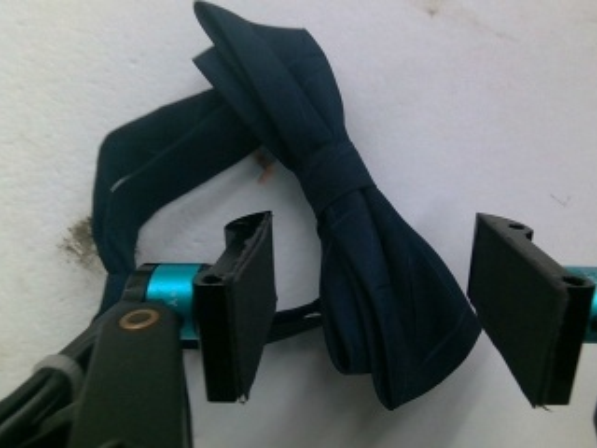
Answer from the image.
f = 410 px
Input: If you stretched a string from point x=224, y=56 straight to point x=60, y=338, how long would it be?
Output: 9.6 cm
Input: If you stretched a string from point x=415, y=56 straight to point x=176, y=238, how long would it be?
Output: 10.8 cm
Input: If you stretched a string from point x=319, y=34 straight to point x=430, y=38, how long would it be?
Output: 4.2 cm
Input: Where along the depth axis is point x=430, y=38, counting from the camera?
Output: 15.1 cm
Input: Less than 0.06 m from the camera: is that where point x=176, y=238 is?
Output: No
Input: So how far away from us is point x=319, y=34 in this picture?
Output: 15.2 cm
